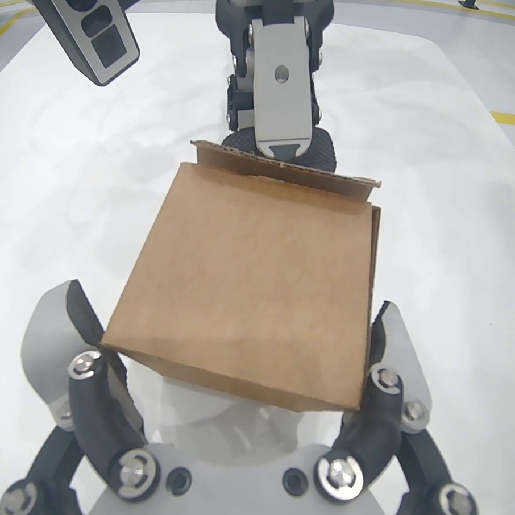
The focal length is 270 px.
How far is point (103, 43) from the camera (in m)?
0.136
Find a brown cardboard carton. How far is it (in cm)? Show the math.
Pixel: (252, 291)
Edge pixels: (143, 246), (371, 304)
Apparent size = sqrt((371 - 143)^2 + (304 - 246)^2) = 235 px
Physical size: about 8.5 cm
Distance = focal length * physical size / apparent size = 270 * 8.5 / 235 = 9.8 cm
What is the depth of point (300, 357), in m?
0.083
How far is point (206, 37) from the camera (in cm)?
34.1
